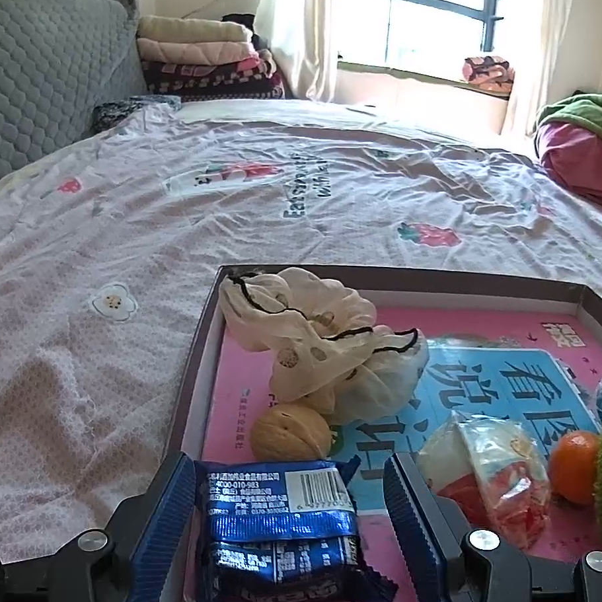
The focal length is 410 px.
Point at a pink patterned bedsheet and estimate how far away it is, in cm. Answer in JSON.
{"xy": [36, 311], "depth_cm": 24.8}
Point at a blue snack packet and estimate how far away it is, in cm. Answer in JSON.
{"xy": [285, 536], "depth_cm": 12.0}
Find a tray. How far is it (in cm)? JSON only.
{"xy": [192, 377], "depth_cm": 18.9}
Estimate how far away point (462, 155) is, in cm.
71.9
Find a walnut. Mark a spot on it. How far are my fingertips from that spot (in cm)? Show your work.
Where the fingertips would meet: at (292, 461), depth ≈ 13.1 cm
Walnut: at (289, 434), depth ≈ 16.0 cm
Ahead = object depth - fingertip depth = 16.0 - 13.1 = 2.9 cm
Right of the fingertips ≈ -0.1 cm
Down from the fingertips ≈ -0.3 cm
Distance = √(ahead² + right² + down²) = √(2.9² + (-0.1)² + (-0.3)²) = 2.9 cm
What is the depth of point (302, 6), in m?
1.786
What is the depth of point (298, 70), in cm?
200.5
